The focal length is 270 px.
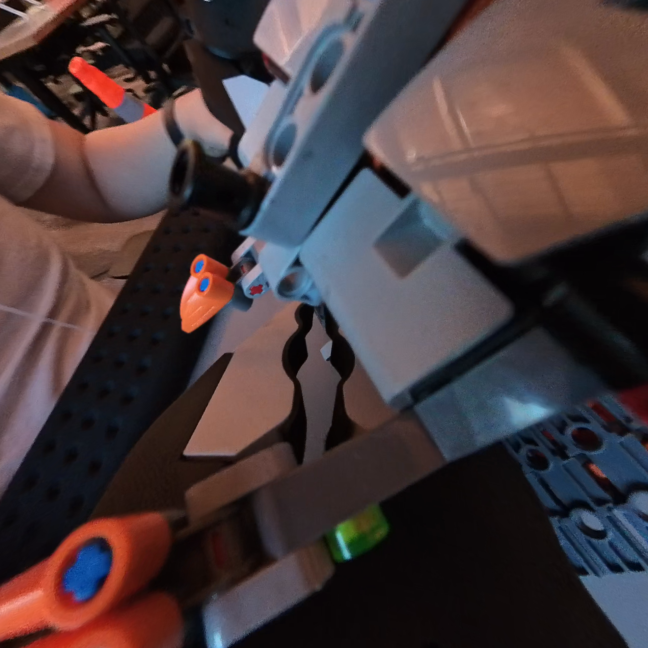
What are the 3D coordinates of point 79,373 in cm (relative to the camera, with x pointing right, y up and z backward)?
(-18.8, -3.8, -20.9)

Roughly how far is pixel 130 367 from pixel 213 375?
156mm

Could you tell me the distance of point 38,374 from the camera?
0.741 ft

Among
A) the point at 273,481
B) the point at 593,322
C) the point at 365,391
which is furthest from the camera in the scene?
the point at 365,391

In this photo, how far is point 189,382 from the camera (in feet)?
0.670

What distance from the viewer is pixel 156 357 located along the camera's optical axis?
0.648ft

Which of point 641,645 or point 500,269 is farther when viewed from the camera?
point 641,645

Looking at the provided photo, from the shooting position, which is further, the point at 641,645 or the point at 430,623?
the point at 641,645

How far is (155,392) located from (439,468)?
192mm

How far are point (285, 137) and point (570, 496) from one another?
5.16 inches

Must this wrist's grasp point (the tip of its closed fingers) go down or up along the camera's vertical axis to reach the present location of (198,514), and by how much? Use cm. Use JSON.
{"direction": "down", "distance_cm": 4.9}

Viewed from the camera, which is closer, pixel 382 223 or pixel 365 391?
pixel 382 223

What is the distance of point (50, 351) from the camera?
0.236 m

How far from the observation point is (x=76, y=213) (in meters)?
0.352

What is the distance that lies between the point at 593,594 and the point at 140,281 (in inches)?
12.99

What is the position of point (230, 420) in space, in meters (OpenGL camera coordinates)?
(-0.025, -0.026, -0.072)

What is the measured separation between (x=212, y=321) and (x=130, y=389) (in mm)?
73

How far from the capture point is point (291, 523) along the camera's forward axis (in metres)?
0.049

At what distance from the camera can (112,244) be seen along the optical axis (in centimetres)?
161.3

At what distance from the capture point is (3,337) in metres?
0.210

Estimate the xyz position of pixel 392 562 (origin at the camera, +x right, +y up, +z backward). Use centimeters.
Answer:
(1.1, -3.9, -4.4)

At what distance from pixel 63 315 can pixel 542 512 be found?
1.165ft

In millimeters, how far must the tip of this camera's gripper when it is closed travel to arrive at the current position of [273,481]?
109

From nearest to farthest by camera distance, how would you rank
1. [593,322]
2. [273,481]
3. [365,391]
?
[593,322], [273,481], [365,391]

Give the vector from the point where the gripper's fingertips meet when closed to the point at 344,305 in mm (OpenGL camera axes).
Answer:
(6, -10, 99)

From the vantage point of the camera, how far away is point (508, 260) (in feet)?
0.103
